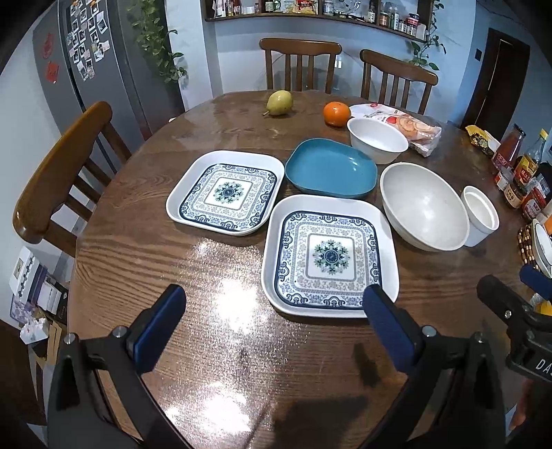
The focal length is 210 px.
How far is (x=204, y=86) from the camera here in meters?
1.09

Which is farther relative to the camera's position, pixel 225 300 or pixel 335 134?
pixel 335 134

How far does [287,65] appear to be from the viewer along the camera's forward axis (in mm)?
932

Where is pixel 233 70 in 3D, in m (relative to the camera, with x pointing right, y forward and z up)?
(-0.298, 1.132, 1.051)

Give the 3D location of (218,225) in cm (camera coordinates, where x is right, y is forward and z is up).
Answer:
(-7.4, 26.0, 0.0)

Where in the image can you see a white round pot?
[480, 216]

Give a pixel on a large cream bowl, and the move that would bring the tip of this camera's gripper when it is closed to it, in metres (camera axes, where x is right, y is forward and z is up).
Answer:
[424, 207], offset (0.222, 0.130, 0.063)

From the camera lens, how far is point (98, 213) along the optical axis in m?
0.28

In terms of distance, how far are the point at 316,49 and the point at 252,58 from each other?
0.46 meters

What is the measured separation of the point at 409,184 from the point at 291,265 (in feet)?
0.69

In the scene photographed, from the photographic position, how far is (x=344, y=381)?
0.514ft

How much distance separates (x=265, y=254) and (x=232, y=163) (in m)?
0.18

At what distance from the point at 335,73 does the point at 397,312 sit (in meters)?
1.48

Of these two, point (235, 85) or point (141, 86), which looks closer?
point (141, 86)

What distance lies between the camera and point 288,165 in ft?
0.99

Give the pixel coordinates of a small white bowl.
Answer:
[378,143]

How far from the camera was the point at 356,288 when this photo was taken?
212 millimetres

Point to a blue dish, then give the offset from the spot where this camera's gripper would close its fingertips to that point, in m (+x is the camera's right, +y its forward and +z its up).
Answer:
(331, 169), offset (0.086, 0.187, 0.124)

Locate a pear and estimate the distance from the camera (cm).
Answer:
[279,102], 40.5 cm

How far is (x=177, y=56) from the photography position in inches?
34.08

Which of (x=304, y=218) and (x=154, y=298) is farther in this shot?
(x=304, y=218)

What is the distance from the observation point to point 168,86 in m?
0.99
